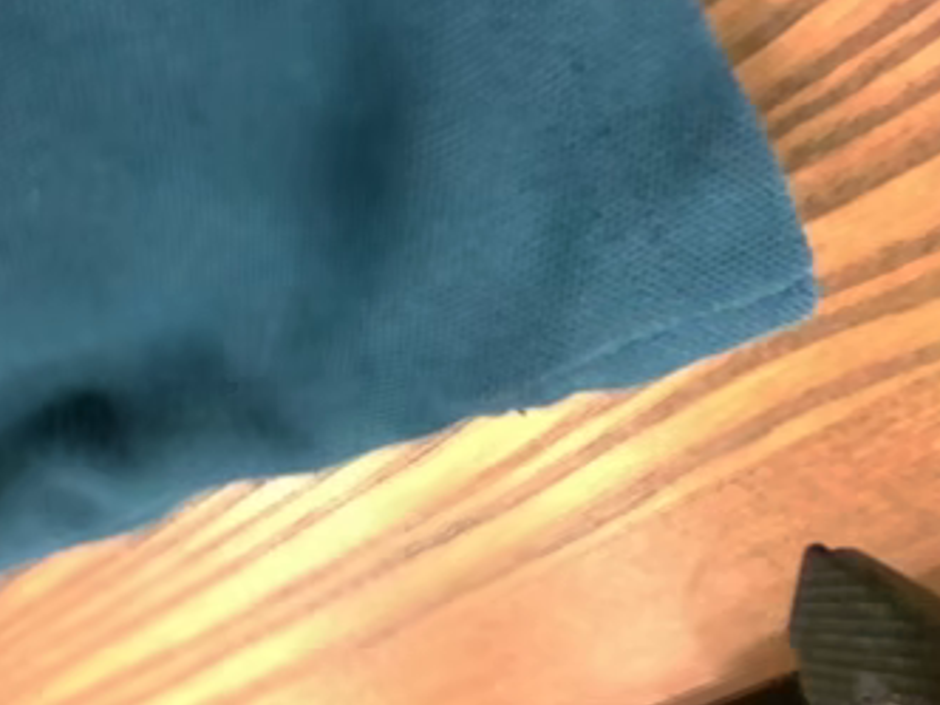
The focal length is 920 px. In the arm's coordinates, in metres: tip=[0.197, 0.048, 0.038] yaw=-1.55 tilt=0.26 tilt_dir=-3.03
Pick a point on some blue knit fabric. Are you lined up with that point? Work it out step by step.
Blue knit fabric: pixel (131, 137)
Where the gripper would land: (389, 281)
Gap right in the picture ~ -0.034 m
Gap up in the picture ~ 0.022 m
Picture right, in the arm's axes = (cos(yaw), sin(yaw)) = (cos(-1.55), sin(-1.55)) = (0.021, -1.000)
Picture up, in the arm's axes = (-sin(yaw), cos(yaw)) = (1.000, 0.021)
Move = gap right * picture right + gap up * picture up = -0.034 * (0.021, -1.000) + 0.022 * (1.000, 0.021) = (0.021, 0.034) m
New position = tip + move = (0.197, 0.048) + (0.021, 0.034) = (0.218, 0.082) m
Distance to move = sqrt(0.021**2 + 0.034**2) = 0.040 m
Lined up (within 0.02 m)? 0.040 >= 0.02, so no
